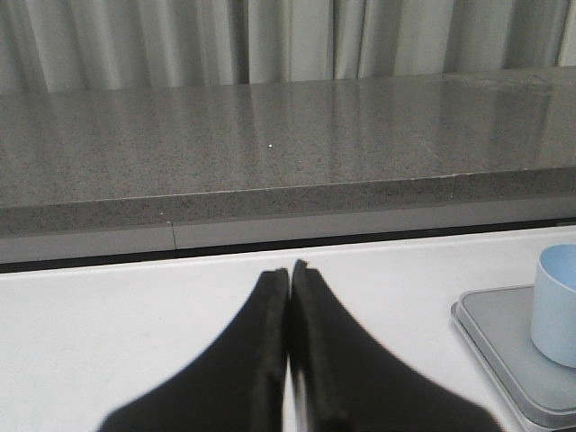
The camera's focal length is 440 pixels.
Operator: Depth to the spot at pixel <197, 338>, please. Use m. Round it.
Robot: 0.46 metres
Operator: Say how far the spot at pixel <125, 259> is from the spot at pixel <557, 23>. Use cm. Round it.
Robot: 117 centimetres
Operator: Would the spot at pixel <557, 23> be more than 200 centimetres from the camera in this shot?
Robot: no
